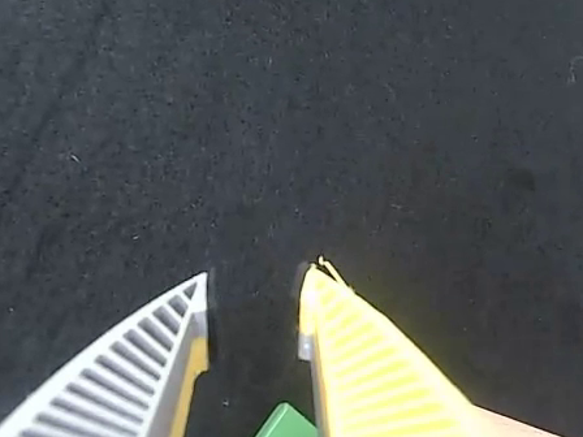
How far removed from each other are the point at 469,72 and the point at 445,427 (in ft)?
0.56

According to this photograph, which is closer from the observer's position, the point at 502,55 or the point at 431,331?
the point at 431,331

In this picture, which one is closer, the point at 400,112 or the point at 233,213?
the point at 233,213

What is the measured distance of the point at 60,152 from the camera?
17.6 centimetres

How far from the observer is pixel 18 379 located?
15.4 centimetres

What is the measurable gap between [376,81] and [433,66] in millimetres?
26

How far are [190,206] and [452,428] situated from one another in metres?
0.11

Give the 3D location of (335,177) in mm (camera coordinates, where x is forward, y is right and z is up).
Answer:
(200, 15, 14)

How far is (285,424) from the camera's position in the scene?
0.527 ft

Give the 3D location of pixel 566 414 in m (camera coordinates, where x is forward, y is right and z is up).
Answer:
(0.197, 0.087, -0.062)

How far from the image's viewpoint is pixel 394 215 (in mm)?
202

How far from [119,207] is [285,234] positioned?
52 millimetres

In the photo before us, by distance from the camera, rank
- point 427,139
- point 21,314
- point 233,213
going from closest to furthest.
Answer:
point 21,314 → point 233,213 → point 427,139

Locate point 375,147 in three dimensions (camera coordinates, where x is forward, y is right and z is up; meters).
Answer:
(0.208, 0.029, 0.025)

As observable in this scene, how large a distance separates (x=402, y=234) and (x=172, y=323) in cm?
10.6

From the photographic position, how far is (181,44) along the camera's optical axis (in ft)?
0.65

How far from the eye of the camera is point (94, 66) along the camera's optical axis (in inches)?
7.38

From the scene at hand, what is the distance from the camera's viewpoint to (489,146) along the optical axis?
0.730ft

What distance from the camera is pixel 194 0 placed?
20.7cm

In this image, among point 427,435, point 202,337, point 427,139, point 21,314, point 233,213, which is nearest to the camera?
point 427,435

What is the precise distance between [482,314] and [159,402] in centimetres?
13.4

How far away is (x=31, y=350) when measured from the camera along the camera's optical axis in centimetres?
15.7

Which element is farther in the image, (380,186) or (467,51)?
(467,51)
